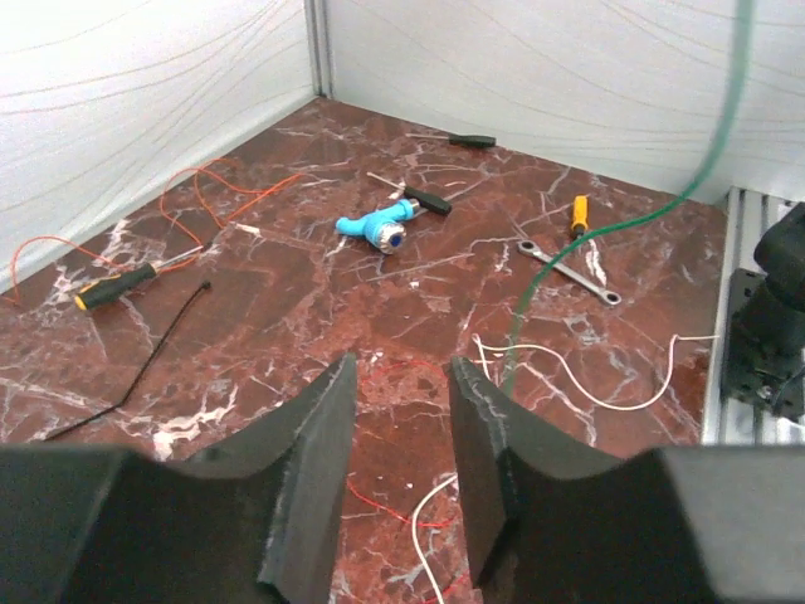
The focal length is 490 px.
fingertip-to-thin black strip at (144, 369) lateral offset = 242 millimeters to the left.
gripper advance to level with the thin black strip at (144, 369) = 169 millimeters.
